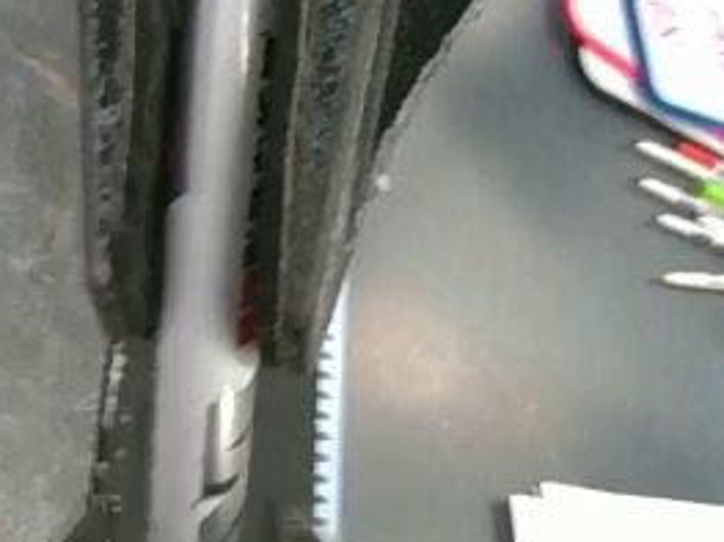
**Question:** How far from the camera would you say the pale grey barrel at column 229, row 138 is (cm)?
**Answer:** Approx. 9.8 centimeters.

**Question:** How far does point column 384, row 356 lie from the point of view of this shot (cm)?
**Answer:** Approx. 58.1 centimeters.

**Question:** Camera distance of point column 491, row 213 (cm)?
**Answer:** Approx. 68.2 centimeters.

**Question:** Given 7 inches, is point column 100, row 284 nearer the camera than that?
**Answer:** Yes.

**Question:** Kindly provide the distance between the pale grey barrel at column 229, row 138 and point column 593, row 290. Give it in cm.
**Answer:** Approx. 64.0 centimeters.

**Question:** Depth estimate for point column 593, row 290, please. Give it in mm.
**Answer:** Approx. 718 millimeters.

